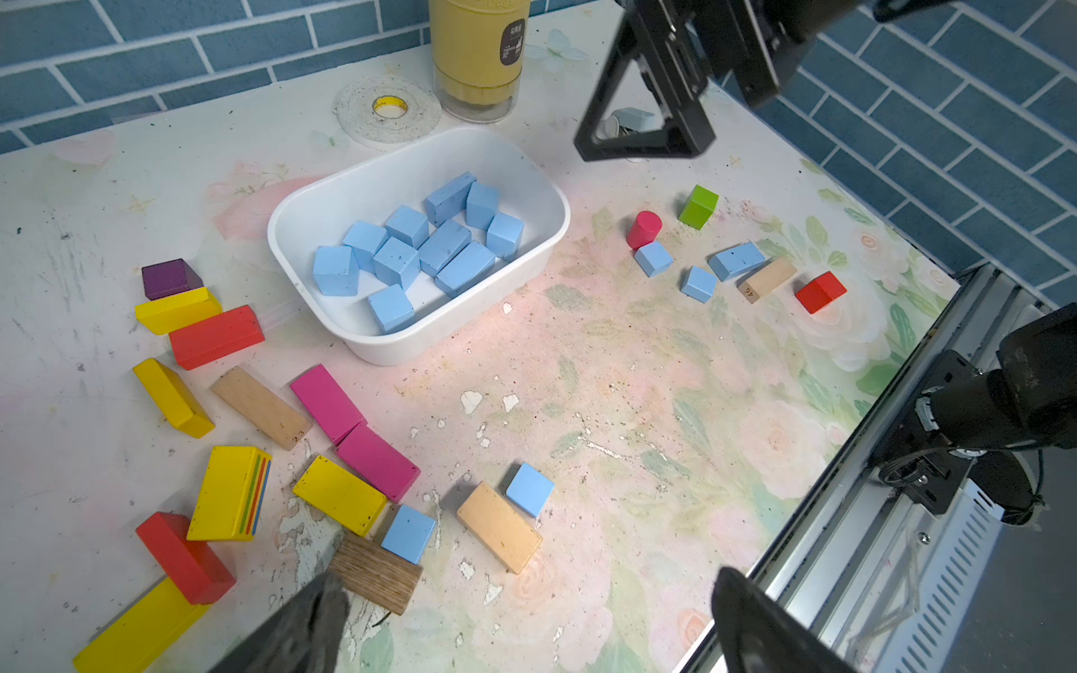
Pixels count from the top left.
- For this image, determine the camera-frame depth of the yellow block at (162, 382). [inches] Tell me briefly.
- Looks like 10.9 inches.
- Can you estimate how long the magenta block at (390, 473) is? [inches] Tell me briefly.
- I'd guess 2.4 inches.
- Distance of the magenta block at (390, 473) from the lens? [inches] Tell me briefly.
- Looks like 11.2 inches.
